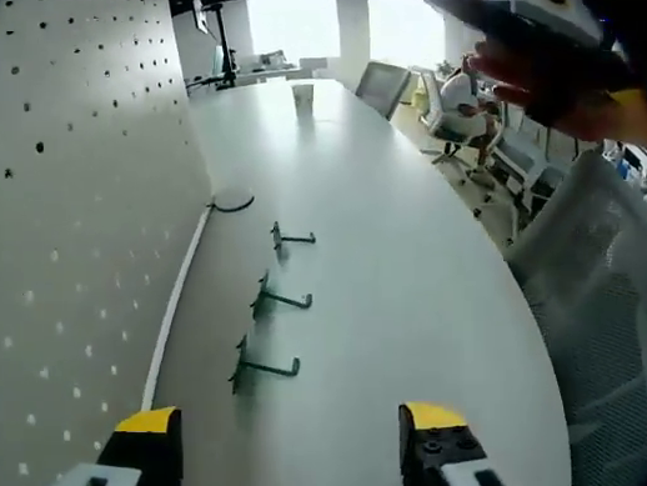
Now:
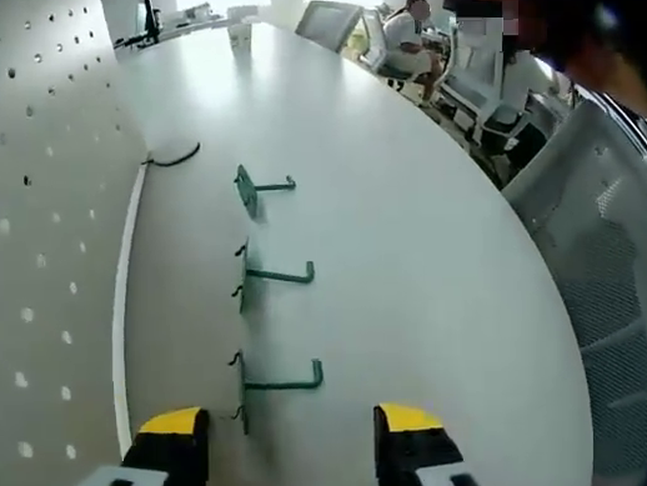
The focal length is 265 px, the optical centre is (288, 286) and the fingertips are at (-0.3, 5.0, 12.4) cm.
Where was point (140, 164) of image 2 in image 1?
[204, 206]
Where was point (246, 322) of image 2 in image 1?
[255, 326]
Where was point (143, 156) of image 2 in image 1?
[207, 199]
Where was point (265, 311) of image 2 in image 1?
[270, 322]
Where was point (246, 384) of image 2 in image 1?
[243, 362]
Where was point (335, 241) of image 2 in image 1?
[335, 283]
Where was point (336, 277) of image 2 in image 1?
[328, 307]
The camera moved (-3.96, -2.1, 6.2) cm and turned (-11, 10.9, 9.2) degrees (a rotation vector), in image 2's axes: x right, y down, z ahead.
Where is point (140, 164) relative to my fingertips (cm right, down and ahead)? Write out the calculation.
Same point in image 1: (204, 206)
Lens distortion: too large to triangulate
Depth by eye: about 20.8 cm
Right of the camera: about -14.3 cm
Down from the camera: about -11.9 cm
From the fingertips = (right, down, depth) - fingertips = (-14.3, -11.9, 20.8) - (-0.3, 5.0, 12.4) = (-14.0, -16.9, 8.4) cm
Would the fingertips close on that exact spot? no
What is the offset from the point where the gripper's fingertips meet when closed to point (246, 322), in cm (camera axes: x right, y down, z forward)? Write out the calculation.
Same point in image 1: (255, 326)
Lens distortion: small
Without the rotation = (255, 326) rotated by (11, -10.9, -9.2) degrees = (206, 284)
Shift in x = 206 - 246 = -40 px
Pixels from centre = 206 - 288 = -82 px
Depth = (focal length * move right - pixels from centre * move ahead) / shift = (265 * (-3.96) - (-82) * 6.2) / (-40) = (-1049.4 - (-508.4)) / (-40) = -541 / (-40) = 13.5 cm
Right of the camera = (x - centre x) * depth / focal length = (246 - 288) * 13.5 / 265 = -2.1 cm
Down from the camera = (y - centre y) * depth / focal length = (322 - 286) * 13.5 / 265 = 1.8 cm
From the fingertips = (right, down, depth) - fingertips = (-2.1, 1.8, 13.5) - (-0.3, 5.0, 12.4) = (-1.8, -3.2, 1.1) cm
Would the fingertips close on that exact spot? no
